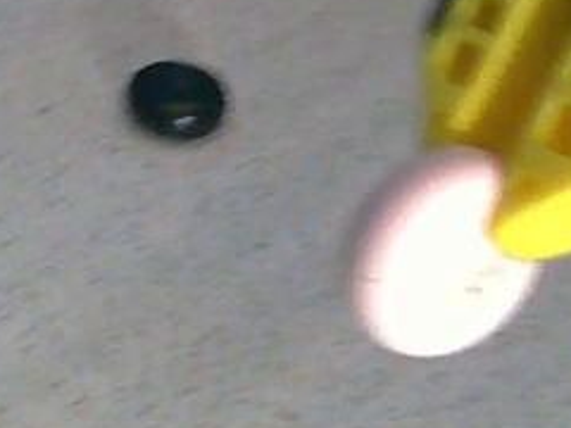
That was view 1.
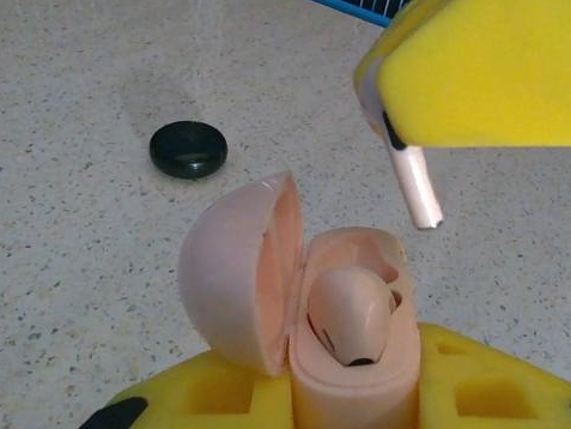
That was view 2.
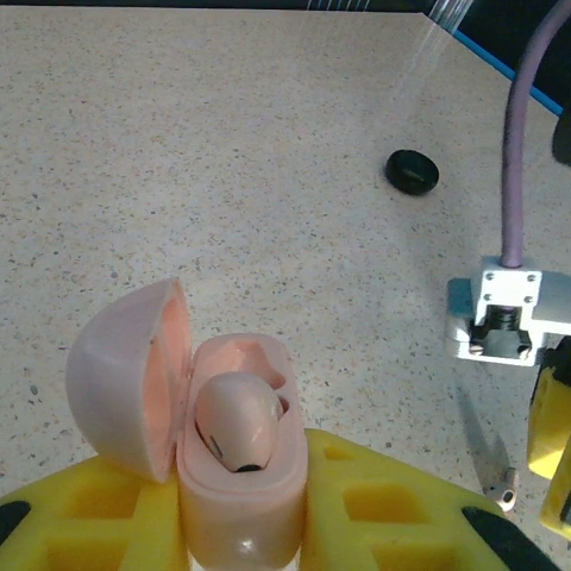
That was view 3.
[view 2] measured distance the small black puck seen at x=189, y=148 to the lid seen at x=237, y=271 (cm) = 25
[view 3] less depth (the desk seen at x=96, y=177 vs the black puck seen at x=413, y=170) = desk
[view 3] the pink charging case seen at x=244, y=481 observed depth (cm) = 6
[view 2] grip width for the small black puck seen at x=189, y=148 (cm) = 5
